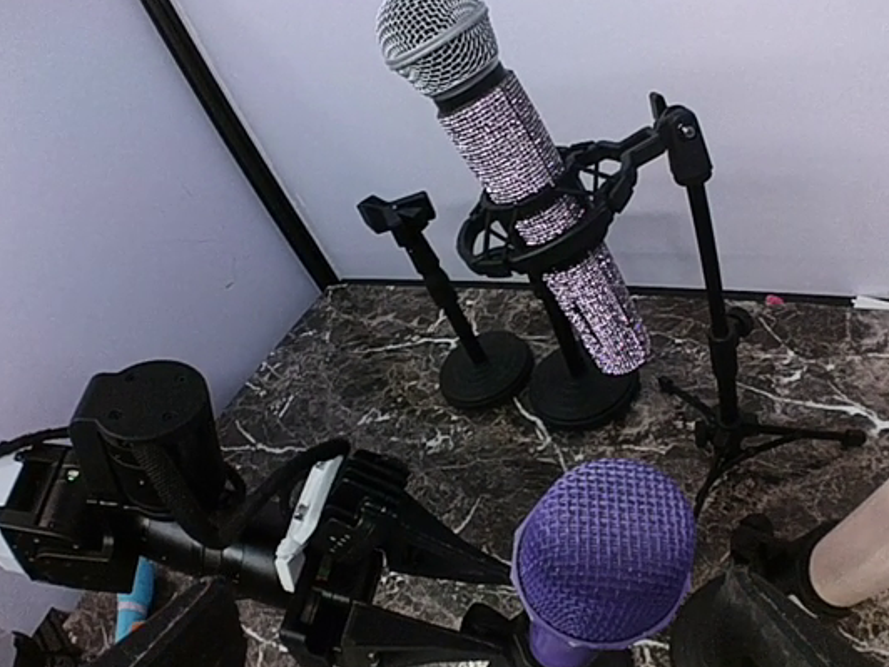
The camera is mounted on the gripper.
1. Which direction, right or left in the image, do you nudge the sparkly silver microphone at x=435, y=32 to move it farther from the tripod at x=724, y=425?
Left
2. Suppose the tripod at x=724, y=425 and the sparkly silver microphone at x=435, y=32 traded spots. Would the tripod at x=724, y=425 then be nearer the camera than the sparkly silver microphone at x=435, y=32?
Yes
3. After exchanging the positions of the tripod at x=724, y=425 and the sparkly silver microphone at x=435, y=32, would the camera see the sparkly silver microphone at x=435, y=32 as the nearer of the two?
No
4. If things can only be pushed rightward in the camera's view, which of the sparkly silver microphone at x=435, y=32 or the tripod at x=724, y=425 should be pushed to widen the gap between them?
The tripod
